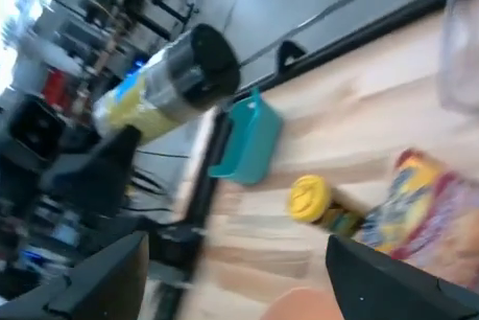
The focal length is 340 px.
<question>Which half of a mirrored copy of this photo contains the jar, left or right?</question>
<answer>Right.</answer>
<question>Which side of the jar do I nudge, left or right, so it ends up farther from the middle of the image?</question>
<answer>Right.</answer>
